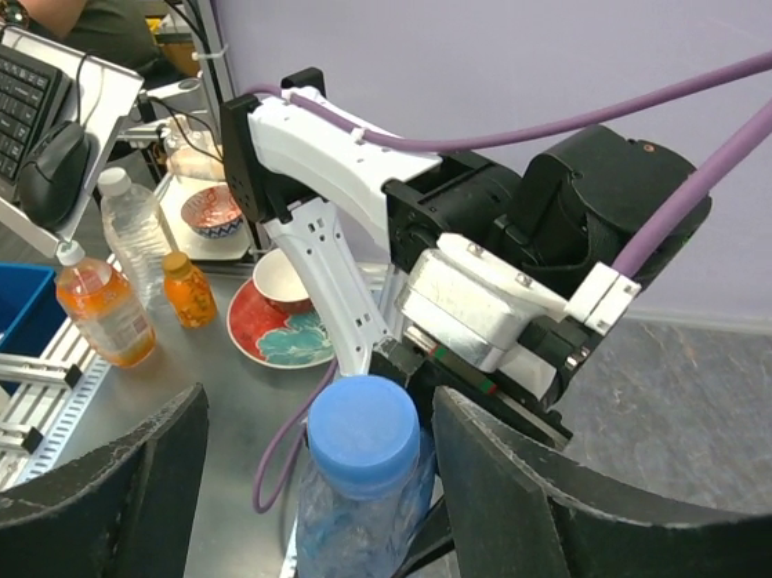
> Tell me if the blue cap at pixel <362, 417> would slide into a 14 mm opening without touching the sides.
No
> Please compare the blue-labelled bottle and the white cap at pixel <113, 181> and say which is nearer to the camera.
The blue-labelled bottle
